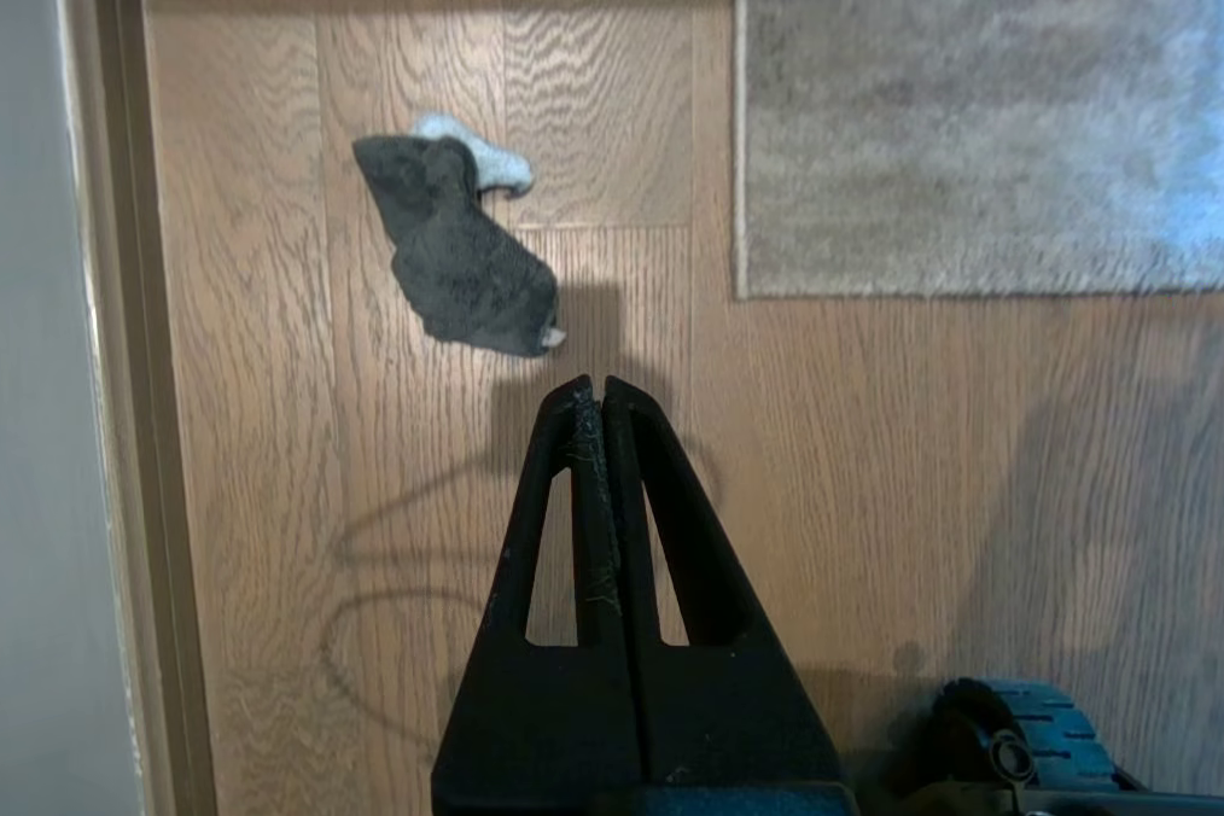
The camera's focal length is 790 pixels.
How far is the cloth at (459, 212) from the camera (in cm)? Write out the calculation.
Real span ~ 16.6 cm
Edges: (426, 115), (507, 354)
Span in pixels = sqrt((507 - 426)**2 + (354 - 115)**2) = 252 px
Depth = focal length * real span / span in pixels = 790 * 16.6 / 252 = 52.0 cm
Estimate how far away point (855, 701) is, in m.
0.607
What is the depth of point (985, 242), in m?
0.537
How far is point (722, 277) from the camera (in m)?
0.553
